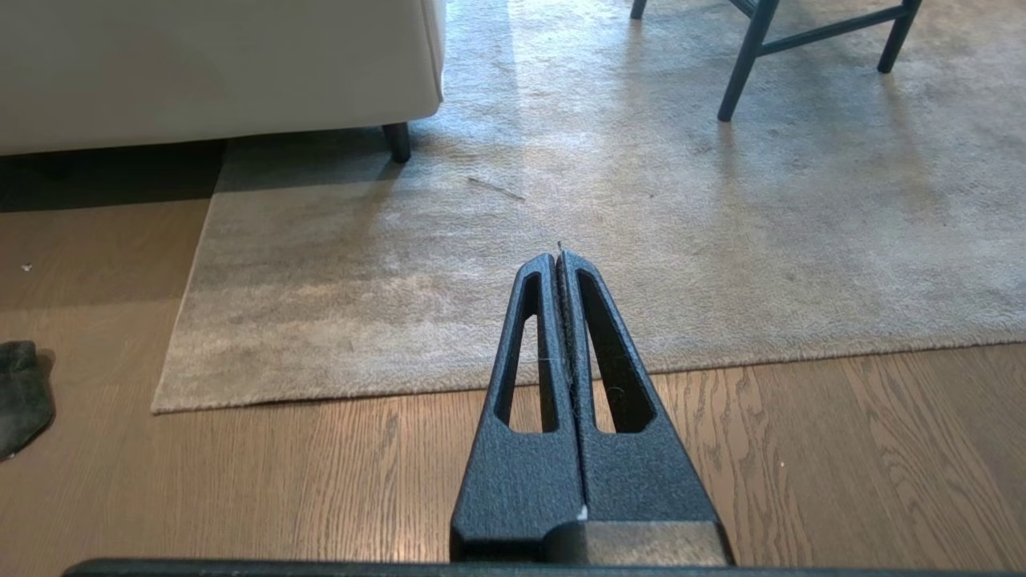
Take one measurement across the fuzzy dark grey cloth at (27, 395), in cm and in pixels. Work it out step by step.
Actual size ≈ 14.5 cm
Opposite edges: (27, 341), (27, 443)
Apparent size = 443 - 341 = 102 px
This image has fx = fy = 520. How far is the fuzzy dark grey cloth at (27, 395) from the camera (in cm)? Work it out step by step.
Depth = focal length · actual size / apparent size = 520 · 14.5 / 102 = 73.9 cm
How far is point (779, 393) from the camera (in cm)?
70.4
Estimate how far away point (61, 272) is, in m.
0.847
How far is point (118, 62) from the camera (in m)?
0.668
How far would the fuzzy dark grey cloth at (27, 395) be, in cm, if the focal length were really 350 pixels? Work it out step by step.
Depth = focal length · actual size / apparent size = 350 · 14.5 / 102 = 49.8 cm
